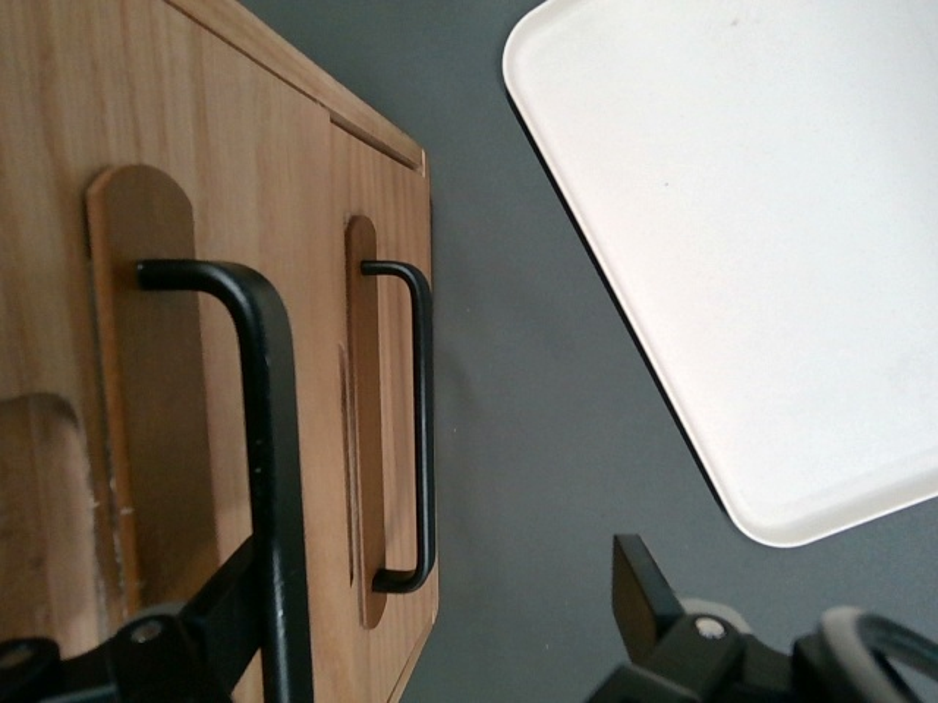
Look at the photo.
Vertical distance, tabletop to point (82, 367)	30.1 centimetres
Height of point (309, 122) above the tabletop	18.9 centimetres
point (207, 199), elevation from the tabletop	25.6 centimetres
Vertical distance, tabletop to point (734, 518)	0.0 centimetres
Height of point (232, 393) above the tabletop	25.5 centimetres
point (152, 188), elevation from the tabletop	27.8 centimetres
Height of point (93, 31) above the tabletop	28.8 centimetres
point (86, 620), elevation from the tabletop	30.7 centimetres
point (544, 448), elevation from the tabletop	0.0 centimetres
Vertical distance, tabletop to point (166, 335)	27.9 centimetres
